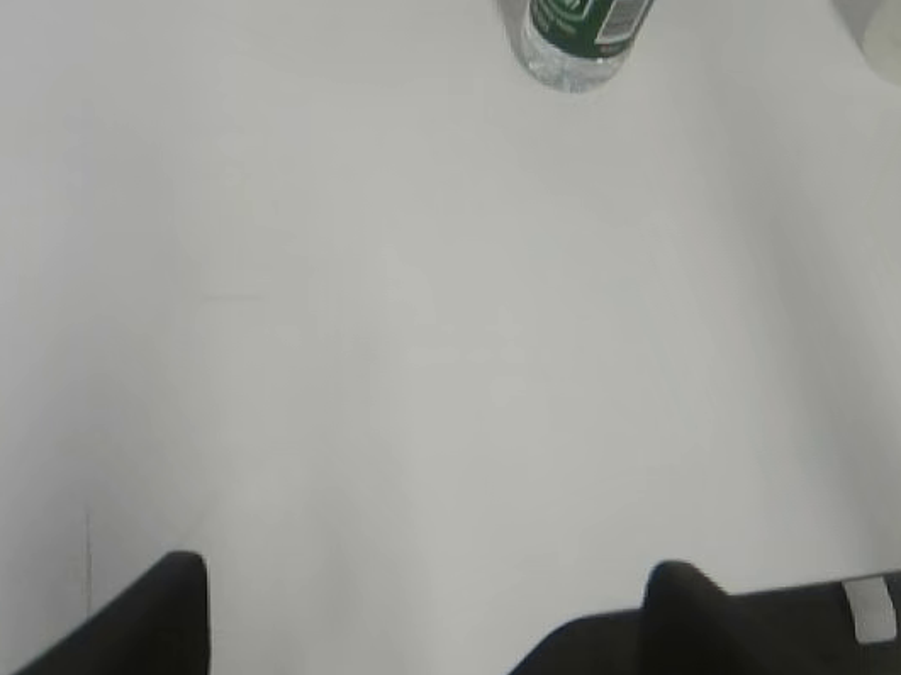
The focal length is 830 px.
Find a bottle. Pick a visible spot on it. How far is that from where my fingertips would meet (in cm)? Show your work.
Where the fingertips would meet: pixel (434, 597), depth ≈ 12.0 cm
Bottle: pixel (576, 39), depth ≈ 41.6 cm
Forward = object depth − fingertip depth = 41.6 − 12.0 = 29.6 cm
Right of the fingertips ≈ 7.5 cm
Down from the fingertips ≈ -19.9 cm
Total distance = √(forward² + right² + down²) = √(29.6² + 7.5² + (-19.9)²) = 36.4 cm
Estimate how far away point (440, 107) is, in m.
0.433
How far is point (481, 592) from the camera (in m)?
0.338
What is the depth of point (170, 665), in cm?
10.2
